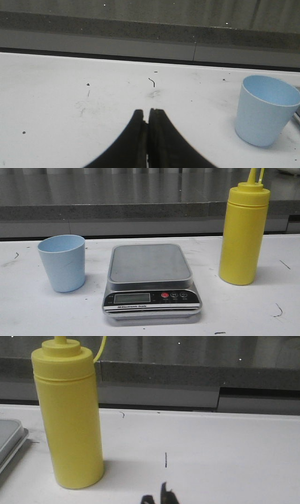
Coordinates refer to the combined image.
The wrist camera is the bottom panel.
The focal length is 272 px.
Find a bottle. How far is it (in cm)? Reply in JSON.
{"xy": [71, 414], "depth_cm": 28.8}
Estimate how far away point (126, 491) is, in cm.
34.3
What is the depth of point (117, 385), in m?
0.517
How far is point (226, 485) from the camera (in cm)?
36.1
